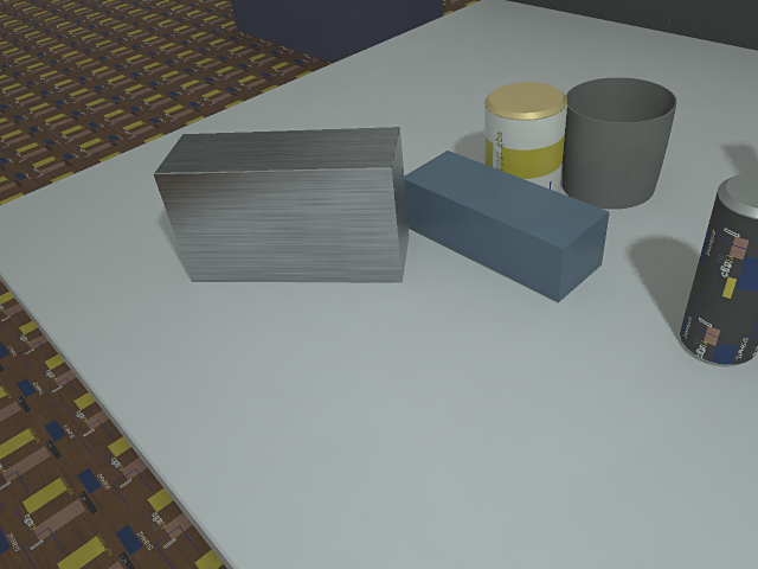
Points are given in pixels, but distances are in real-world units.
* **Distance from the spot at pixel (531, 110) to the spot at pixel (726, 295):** 23.3 centimetres
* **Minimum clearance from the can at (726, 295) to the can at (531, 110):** 18.0 centimetres
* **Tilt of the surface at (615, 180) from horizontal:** 87°
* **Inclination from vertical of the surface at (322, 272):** 0°
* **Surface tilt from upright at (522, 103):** 90°
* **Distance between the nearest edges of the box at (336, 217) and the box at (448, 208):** 0.9 centimetres
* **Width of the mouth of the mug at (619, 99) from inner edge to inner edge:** 9.7 centimetres
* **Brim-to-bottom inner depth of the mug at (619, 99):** 9.0 centimetres
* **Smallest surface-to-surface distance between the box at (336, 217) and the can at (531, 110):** 8.9 centimetres
